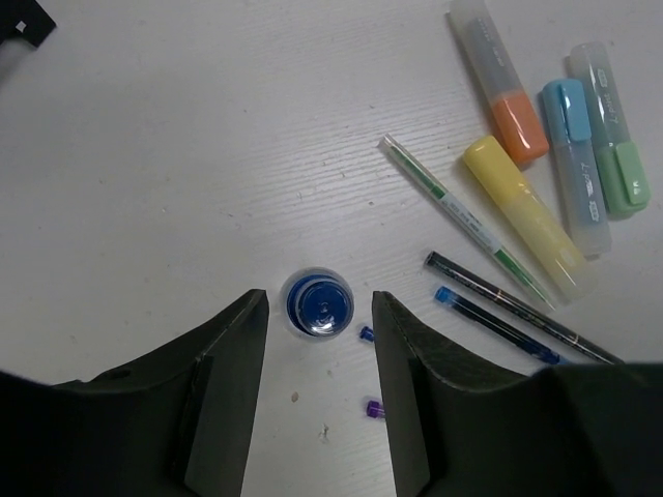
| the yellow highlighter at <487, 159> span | 0.12 m |
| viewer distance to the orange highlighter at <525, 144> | 0.25 m |
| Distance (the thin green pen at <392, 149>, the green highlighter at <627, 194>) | 0.15 m |
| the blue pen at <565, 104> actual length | 0.11 m |
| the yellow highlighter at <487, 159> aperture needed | 0.02 m |
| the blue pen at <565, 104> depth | 0.26 m |
